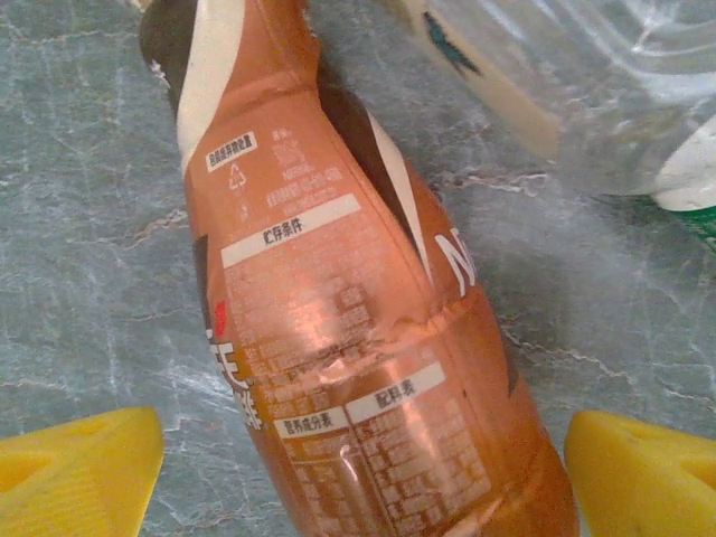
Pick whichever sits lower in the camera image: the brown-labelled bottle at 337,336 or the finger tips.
the finger tips
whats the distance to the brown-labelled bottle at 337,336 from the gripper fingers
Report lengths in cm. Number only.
3.5
